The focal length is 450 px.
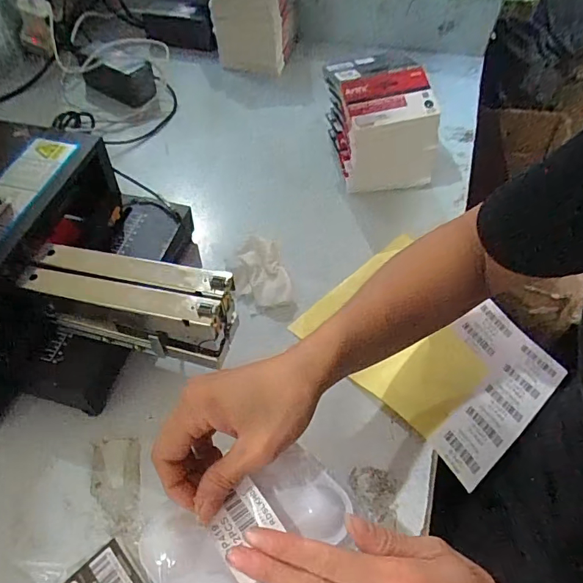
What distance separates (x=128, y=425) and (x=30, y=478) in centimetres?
9.8

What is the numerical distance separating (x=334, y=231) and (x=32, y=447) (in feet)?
1.448

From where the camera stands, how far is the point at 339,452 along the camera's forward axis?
394 millimetres

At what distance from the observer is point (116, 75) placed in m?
0.728

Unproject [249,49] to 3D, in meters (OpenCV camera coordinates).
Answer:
(-0.075, -0.381, 0.804)

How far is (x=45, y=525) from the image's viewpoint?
338 millimetres

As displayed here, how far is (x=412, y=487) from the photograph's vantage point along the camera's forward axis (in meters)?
0.378

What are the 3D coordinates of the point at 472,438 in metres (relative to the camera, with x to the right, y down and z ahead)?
(0.166, 0.140, 0.422)

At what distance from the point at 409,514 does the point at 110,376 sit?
29.8 cm

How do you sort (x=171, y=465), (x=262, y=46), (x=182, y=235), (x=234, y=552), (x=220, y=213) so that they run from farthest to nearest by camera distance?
(x=262, y=46) → (x=220, y=213) → (x=182, y=235) → (x=171, y=465) → (x=234, y=552)

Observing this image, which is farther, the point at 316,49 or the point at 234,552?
the point at 316,49

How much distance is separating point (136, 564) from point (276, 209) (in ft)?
1.563

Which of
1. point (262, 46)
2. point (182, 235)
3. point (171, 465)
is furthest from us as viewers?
point (262, 46)

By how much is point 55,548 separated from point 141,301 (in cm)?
21.8

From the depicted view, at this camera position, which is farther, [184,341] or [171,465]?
[184,341]

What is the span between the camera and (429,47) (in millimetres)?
827

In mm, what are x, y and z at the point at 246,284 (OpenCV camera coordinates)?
(-53, -4, 511)

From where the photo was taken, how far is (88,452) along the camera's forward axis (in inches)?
14.96

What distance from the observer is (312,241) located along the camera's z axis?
0.616 metres

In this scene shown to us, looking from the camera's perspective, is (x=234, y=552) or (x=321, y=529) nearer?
(x=234, y=552)

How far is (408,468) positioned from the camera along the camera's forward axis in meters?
0.389

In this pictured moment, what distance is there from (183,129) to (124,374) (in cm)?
42.6

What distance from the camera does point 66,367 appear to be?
394 millimetres
